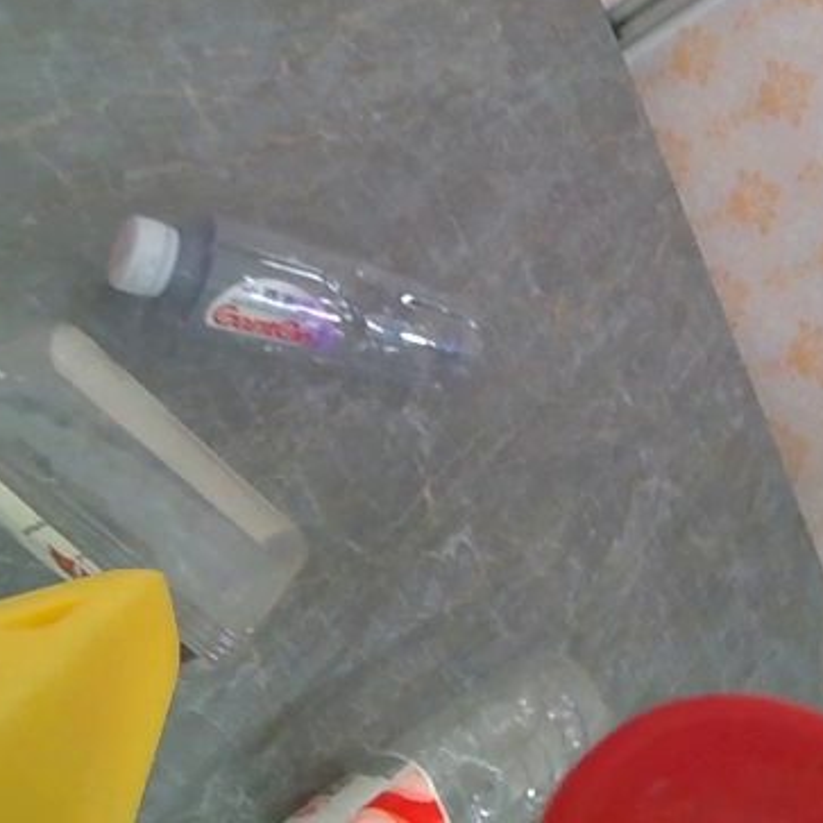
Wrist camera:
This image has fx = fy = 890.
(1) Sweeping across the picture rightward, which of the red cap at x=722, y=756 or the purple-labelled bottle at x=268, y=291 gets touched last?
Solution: The red cap
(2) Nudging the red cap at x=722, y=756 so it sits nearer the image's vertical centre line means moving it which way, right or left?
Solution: Left
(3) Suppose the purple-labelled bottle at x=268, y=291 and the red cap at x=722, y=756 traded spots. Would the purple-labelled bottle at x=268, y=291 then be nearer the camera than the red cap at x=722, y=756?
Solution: Yes
